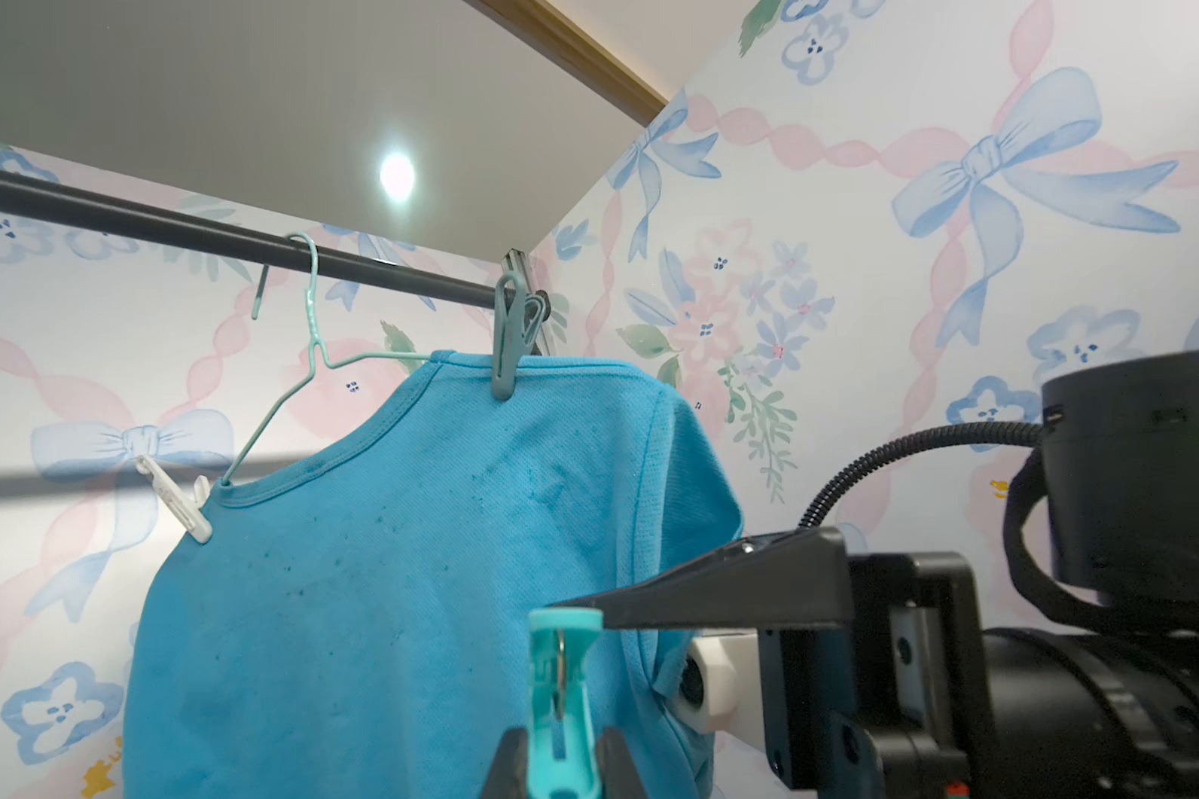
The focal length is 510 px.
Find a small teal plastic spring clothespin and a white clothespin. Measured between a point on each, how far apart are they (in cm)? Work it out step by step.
Small teal plastic spring clothespin: pixel (565, 785), depth ~ 8.2 cm
White clothespin: pixel (193, 522), depth ~ 32.6 cm
Difference in the image plane ~ 23.9 cm
Depth difference = 32.6 - 8.2 = 24.4 cm
Distance = sqrt(difference in the image plane**2 + depth difference**2) = sqrt(23.9**2 + 24.4**2) = 34.2 cm
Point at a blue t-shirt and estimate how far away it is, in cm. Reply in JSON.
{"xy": [329, 691], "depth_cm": 28.3}
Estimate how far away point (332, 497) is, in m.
0.299
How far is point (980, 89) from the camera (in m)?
0.453
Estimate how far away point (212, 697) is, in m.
0.304
